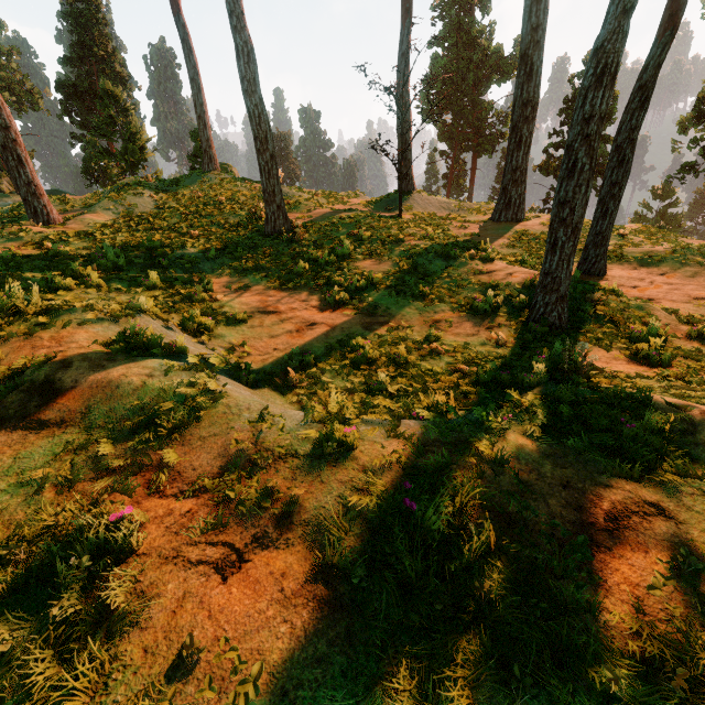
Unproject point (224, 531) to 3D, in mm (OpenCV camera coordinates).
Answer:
(-986, 1376, 2709)

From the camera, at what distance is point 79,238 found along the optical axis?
11.8m

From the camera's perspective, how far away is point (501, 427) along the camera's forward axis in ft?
12.1

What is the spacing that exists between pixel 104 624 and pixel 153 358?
11.3ft

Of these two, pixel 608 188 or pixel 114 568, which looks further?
pixel 608 188

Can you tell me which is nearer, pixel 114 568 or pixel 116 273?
pixel 114 568

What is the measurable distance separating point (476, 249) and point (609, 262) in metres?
4.89

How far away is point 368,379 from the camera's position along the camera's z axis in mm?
6539

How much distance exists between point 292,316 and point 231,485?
6.59 m

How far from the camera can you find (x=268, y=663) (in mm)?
1979

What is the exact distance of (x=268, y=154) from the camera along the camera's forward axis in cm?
1330

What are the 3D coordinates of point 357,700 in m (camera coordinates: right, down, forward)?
(0.03, 1.79, 1.81)

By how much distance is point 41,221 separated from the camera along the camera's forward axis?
13.8 m

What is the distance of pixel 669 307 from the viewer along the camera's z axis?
9.41 metres

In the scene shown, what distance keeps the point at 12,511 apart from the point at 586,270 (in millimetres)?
14291

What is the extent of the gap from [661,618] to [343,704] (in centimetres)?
196

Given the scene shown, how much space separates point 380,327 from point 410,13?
18.7 meters

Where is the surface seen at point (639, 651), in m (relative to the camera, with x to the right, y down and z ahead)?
(1.61, 1.68, 1.98)

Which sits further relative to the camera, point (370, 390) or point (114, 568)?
point (370, 390)

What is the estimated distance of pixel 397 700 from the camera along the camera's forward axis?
5.98ft

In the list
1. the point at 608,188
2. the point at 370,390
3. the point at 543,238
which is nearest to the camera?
the point at 370,390

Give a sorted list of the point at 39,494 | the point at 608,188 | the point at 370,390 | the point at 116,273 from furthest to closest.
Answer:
the point at 608,188 → the point at 116,273 → the point at 370,390 → the point at 39,494

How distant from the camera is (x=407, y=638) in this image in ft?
6.79
